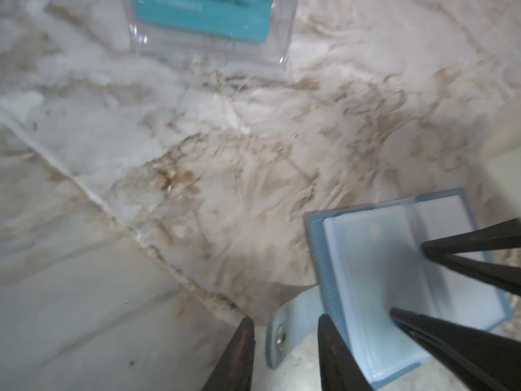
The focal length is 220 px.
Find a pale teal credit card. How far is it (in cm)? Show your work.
Position in the image: (238, 19)
Edges: (141, 21), (270, 21)
Size in the image = 270 - 141 = 129 px
Actual size ≈ 8.5 cm
Distance from the camera = focal length × actual size / size in the image = 220 × 8.5 / 129 = 14.5 cm
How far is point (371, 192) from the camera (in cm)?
17.3
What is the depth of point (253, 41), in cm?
16.8
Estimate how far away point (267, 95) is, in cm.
16.6
